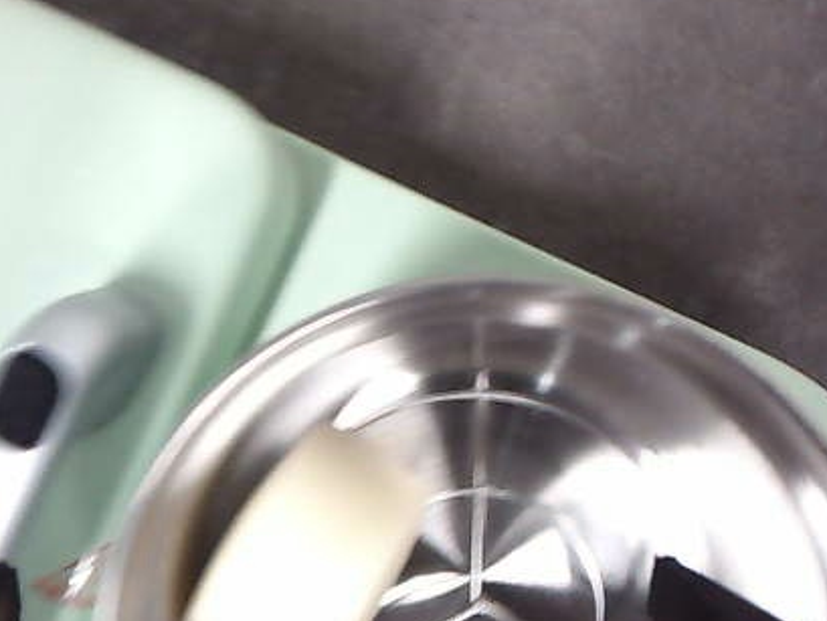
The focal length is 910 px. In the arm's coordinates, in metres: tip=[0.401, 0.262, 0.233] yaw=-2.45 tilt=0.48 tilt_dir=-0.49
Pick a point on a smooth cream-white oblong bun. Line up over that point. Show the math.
Smooth cream-white oblong bun: pixel (302, 567)
Spot straight below the gripper: (398, 536)
Error right in the picture ≈ -0.020 m
Error up in the picture ≈ -0.007 m
Picture right, in the arm's axes = (cos(yaw), sin(yaw)) = (cos(-2.45), sin(-2.45)) = (-0.770, -0.638)
Picture up, in the arm's axes = (-sin(yaw), cos(yaw)) = (0.638, -0.770)
Move = error right · picture right + error up · picture up = -0.020 · (-0.770, -0.638) + (-0.007) · (0.638, -0.770) = (0.011, 0.018) m
Target = tip + move = (0.401, 0.262) + (0.011, 0.018) = (0.412, 0.280) m
Length of the move = √(0.011² + 0.018²) = 0.021 m
Lined up to begin with (within 0.02 m)? 0.021 ≥ 0.02, so no
